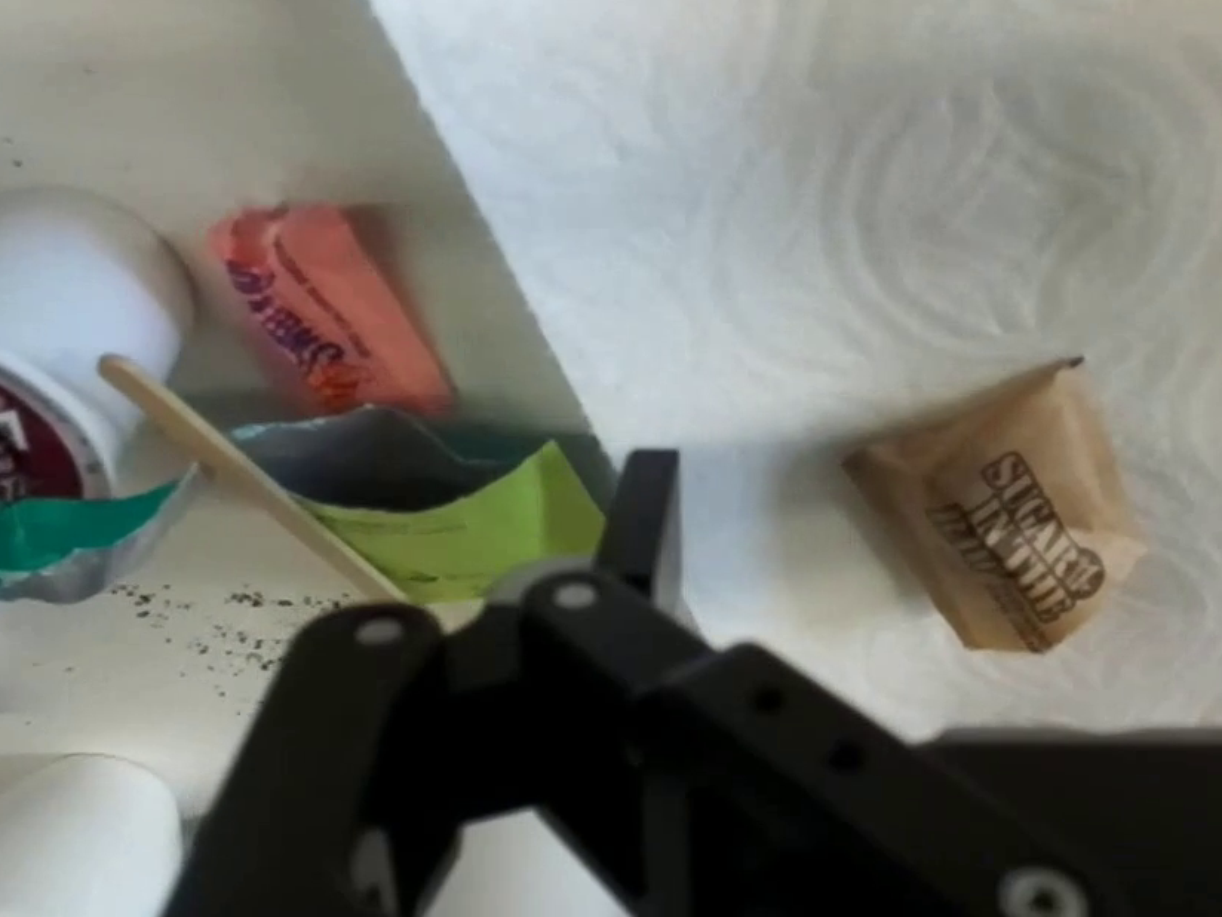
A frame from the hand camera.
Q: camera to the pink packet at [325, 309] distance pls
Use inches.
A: 7.3 in
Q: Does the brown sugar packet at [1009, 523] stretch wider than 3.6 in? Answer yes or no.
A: no
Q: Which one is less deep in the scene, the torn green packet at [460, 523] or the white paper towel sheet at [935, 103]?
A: the white paper towel sheet
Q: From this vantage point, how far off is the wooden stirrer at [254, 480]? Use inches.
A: 6.9 in
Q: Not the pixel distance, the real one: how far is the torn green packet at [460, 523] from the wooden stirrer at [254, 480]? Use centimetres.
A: 3.4 cm
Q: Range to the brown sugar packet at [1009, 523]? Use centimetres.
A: 19.9 cm
